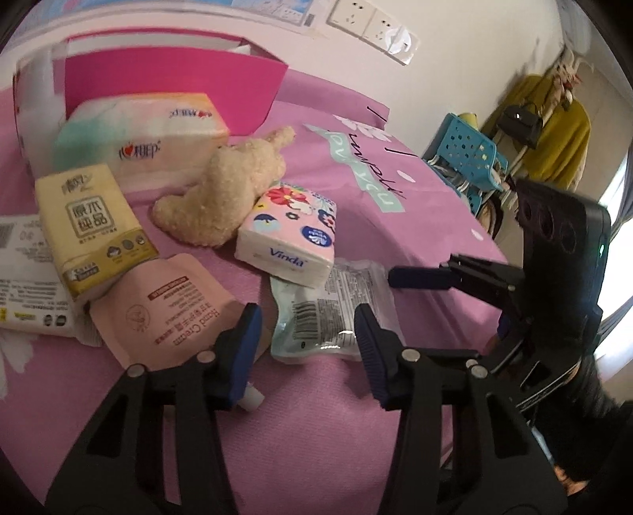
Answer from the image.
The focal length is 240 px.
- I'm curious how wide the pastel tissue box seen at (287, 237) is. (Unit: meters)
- 0.049 meters
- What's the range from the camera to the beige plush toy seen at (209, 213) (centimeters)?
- 11.0 centimeters
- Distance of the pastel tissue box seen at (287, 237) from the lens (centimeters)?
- 12.3 centimeters
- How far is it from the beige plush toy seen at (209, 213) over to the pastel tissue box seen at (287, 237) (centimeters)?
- 4.0 centimeters
